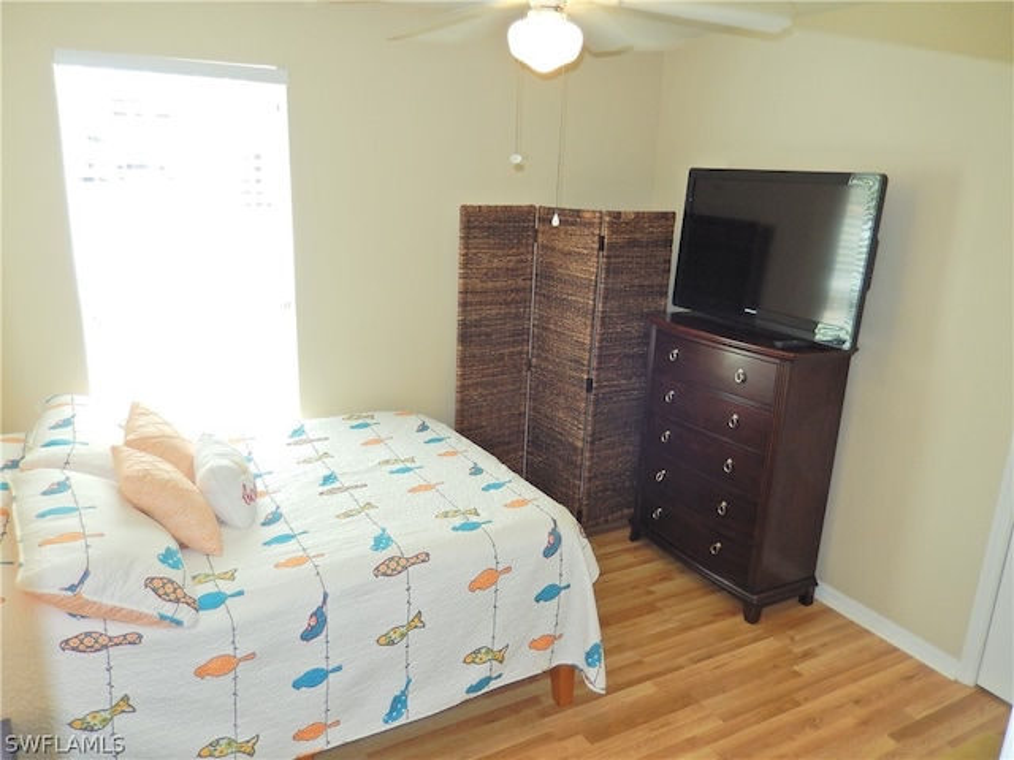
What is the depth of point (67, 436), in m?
2.438
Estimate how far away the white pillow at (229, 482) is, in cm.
226.2
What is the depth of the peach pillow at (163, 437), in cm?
242.6
